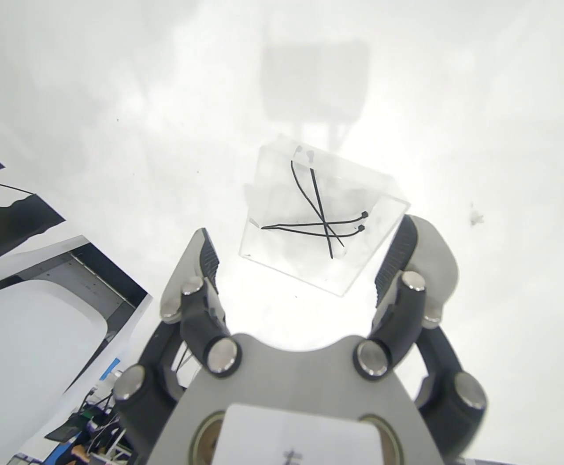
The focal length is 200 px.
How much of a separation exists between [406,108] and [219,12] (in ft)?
0.423

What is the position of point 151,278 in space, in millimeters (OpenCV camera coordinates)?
(-211, 88, 282)

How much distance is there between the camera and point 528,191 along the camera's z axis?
0.130m

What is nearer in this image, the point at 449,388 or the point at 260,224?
the point at 449,388

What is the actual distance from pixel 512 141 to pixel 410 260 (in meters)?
0.111

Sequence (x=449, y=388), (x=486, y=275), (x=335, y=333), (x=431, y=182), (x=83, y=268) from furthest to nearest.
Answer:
(x=83, y=268) > (x=335, y=333) > (x=486, y=275) > (x=431, y=182) > (x=449, y=388)

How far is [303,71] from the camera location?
0.412ft

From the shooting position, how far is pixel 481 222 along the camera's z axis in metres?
0.146

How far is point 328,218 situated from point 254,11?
145 mm

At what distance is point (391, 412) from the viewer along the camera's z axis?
0.159 ft

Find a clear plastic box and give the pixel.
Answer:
(282,263)

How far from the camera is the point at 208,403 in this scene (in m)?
0.049

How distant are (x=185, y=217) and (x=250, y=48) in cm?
16.5

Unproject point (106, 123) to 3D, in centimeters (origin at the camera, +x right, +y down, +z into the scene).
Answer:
(-17.1, -8.3, 17.5)

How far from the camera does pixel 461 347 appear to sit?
0.211m

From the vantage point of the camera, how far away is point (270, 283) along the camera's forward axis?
0.760ft

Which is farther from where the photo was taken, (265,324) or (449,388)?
(265,324)

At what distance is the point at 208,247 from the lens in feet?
0.355
